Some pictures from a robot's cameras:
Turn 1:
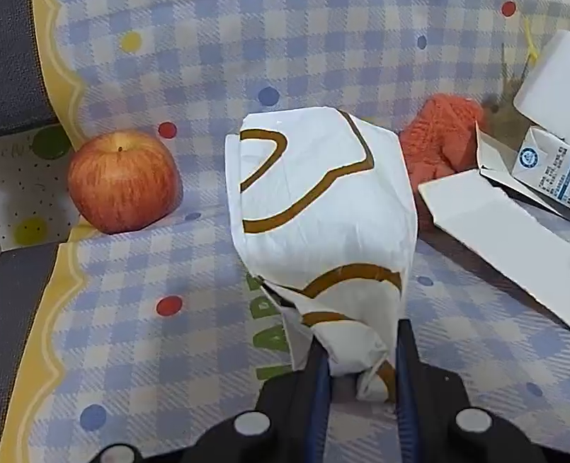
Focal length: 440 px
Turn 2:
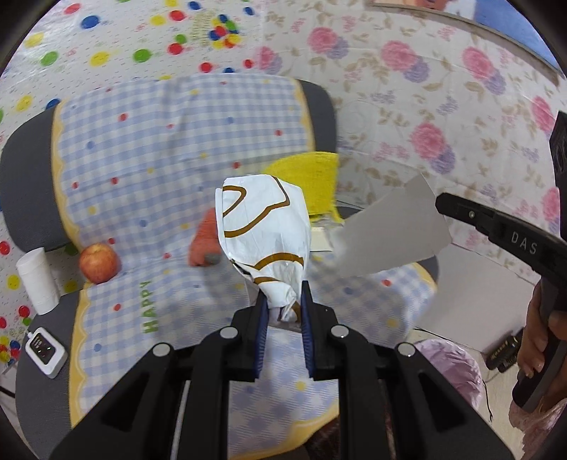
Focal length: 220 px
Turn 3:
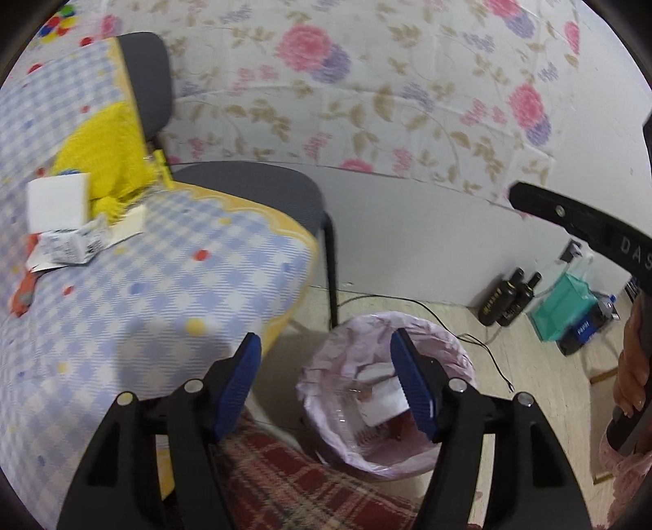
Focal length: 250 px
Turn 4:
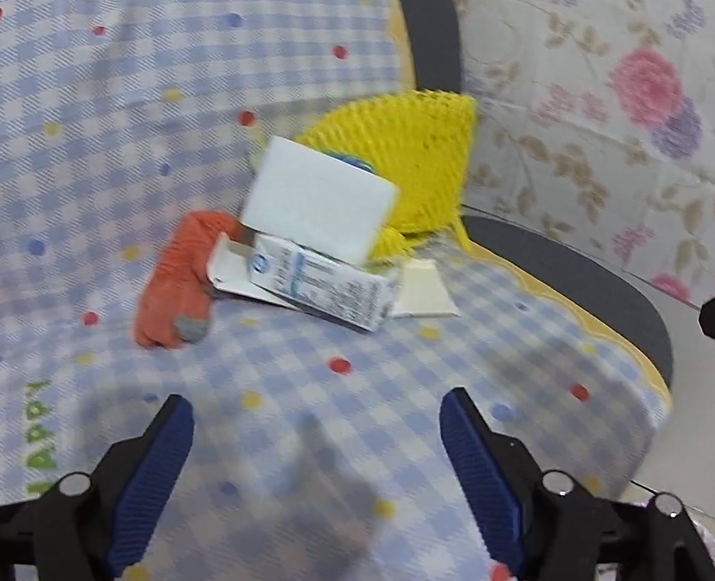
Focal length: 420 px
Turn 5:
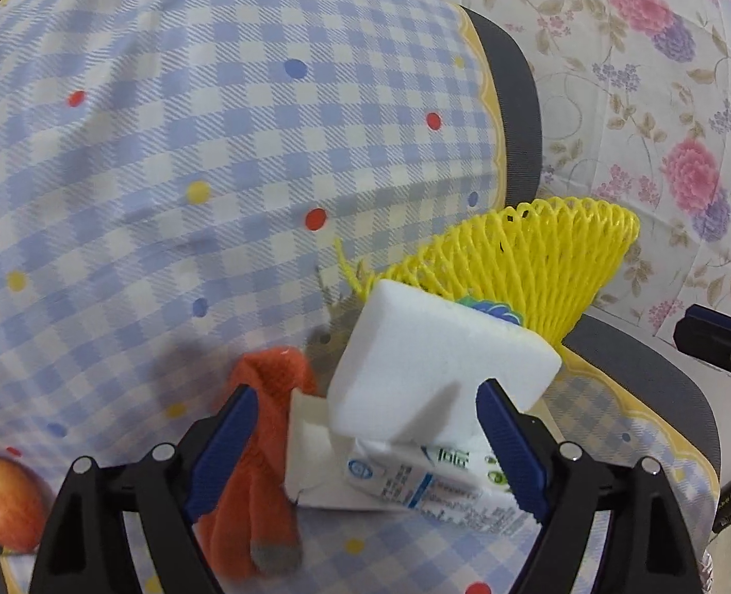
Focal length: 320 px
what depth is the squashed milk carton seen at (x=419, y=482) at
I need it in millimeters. 133 mm
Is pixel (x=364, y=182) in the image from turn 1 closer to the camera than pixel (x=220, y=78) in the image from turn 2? Yes
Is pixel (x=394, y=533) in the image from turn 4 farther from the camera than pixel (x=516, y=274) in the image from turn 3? No
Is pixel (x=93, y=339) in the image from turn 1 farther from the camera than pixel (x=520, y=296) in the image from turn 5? Yes
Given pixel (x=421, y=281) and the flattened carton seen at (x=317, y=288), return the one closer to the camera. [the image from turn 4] The flattened carton seen at (x=317, y=288)
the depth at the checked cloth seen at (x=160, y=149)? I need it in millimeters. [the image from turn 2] 312 mm
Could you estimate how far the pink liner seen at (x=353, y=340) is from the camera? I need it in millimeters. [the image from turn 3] 393 mm
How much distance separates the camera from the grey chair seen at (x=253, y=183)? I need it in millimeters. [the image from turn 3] 317 mm
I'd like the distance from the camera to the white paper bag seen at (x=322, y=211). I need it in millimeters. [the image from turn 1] 131 mm
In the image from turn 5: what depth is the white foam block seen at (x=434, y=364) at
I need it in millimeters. 121 mm
